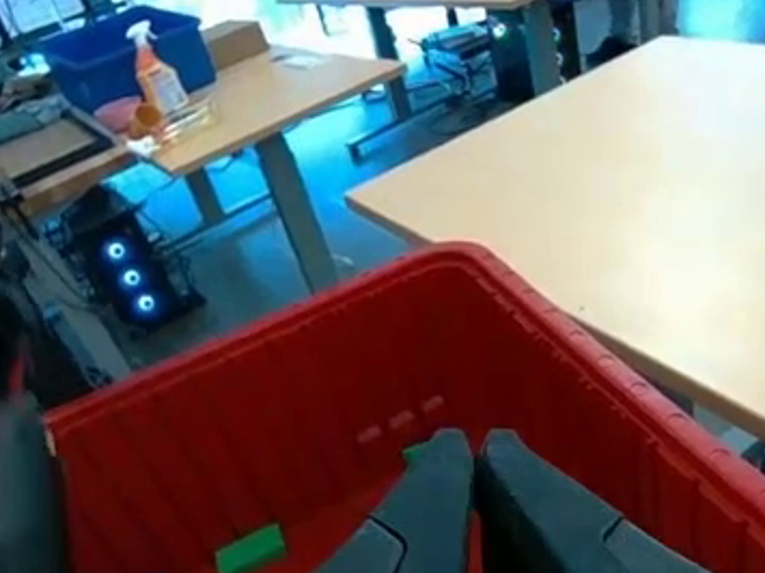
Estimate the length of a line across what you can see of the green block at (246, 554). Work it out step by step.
True span ~ 5.7 cm
Edge pixels: (218, 569), (284, 536)
Span in pixels = sqrt((284 - 218)**2 + (569 - 536)**2) = 74 px
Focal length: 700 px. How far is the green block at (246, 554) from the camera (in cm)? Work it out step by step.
Distance = focal length * true span / span in pixels = 700 * 5.7 / 74 = 53.9 cm
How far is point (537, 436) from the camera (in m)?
0.50
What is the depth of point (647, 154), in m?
0.98
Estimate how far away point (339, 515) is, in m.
0.59
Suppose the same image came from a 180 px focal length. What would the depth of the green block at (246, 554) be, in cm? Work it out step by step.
Distance = focal length * true span / span in pixels = 180 * 5.7 / 74 = 13.9 cm
